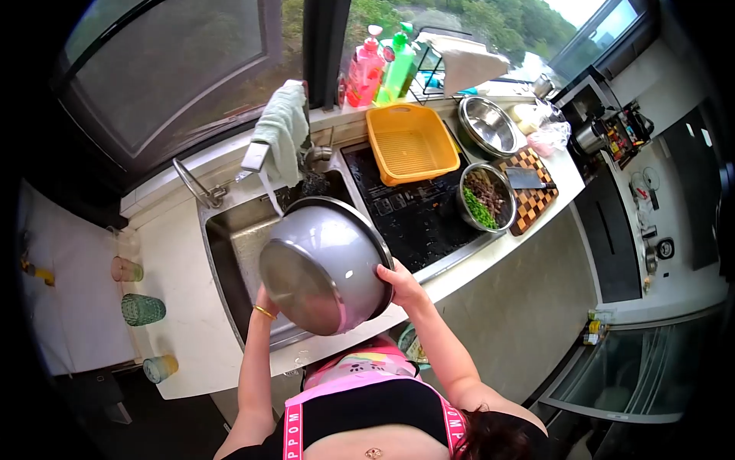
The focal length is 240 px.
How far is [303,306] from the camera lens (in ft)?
1.19

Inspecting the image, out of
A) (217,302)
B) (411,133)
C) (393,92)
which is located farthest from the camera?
(411,133)

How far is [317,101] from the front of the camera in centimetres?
58.7

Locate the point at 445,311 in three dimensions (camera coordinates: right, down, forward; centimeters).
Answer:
(41.8, 54.9, 134.7)

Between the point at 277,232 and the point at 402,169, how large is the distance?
1.453ft

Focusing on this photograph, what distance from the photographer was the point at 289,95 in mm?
315

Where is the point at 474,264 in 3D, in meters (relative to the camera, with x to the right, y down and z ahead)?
(0.312, 0.135, 0.707)

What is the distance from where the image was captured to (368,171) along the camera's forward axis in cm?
71.0

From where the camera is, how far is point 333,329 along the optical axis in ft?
1.16

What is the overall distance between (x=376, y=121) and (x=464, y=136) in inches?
14.07

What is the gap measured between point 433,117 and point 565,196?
0.78 metres

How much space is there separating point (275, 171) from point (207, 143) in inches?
13.30

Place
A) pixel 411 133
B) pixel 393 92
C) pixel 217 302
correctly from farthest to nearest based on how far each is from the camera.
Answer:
1. pixel 411 133
2. pixel 393 92
3. pixel 217 302

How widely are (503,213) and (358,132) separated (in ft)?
1.85

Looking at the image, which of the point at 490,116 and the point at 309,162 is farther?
the point at 490,116

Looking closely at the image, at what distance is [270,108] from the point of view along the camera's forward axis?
0.30m

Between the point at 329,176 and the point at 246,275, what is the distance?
42.8 cm

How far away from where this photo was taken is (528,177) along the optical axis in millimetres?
803

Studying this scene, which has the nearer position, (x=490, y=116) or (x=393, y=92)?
(x=393, y=92)

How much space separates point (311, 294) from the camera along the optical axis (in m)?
0.34

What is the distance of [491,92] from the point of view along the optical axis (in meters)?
0.83

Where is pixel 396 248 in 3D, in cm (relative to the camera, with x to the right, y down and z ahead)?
(5.2, 7.3, 65.4)
